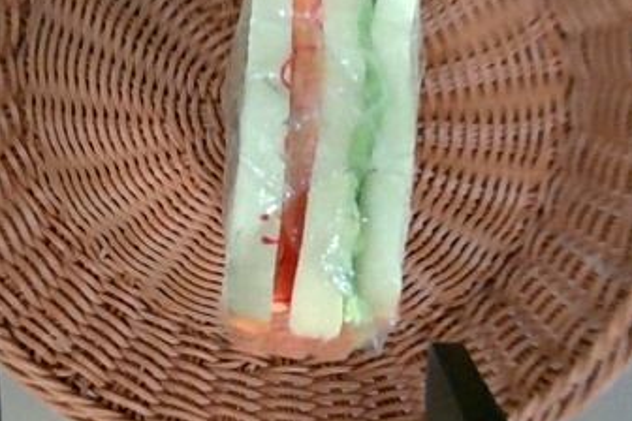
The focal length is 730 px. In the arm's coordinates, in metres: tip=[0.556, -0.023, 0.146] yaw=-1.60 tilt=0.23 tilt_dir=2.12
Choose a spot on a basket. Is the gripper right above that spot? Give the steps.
Basket: at (42, 34)
Going straight down, the gripper lands at: (246, 286)
Gap right in the picture ~ -0.106 m
Gap up in the picture ~ 0.047 m
Picture right, in the arm's axes = (cos(yaw), sin(yaw)) = (cos(-1.60), sin(-1.60)) = (-0.029, -1.000)
Picture up, in the arm's axes = (-sin(yaw), cos(yaw)) = (1.000, -0.029)
Move = gap right * picture right + gap up * picture up = -0.106 * (-0.029, -1.000) + 0.047 * (1.000, -0.029) = (0.050, 0.105) m
Goal = tip + move = (0.556, -0.023) + (0.050, 0.105) = (0.606, 0.082) m
Distance to move = sqrt(0.050**2 + 0.105**2) = 0.116 m
Lined up (within 0.02 m)? 0.116 >= 0.02, so no
